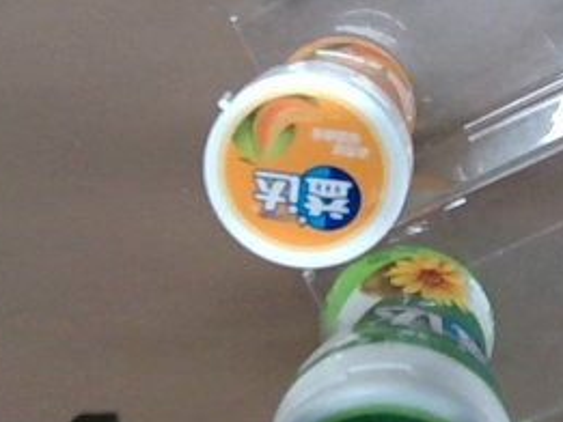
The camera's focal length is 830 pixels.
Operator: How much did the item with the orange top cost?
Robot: I can't tell its price from the photo.
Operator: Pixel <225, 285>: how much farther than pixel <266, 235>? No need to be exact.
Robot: 199 mm
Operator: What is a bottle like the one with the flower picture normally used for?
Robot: Holding small contents
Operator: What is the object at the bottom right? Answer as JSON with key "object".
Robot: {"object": "green and white plastic bottle"}
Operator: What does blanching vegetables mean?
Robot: Briefly boiling, then cooling quickly
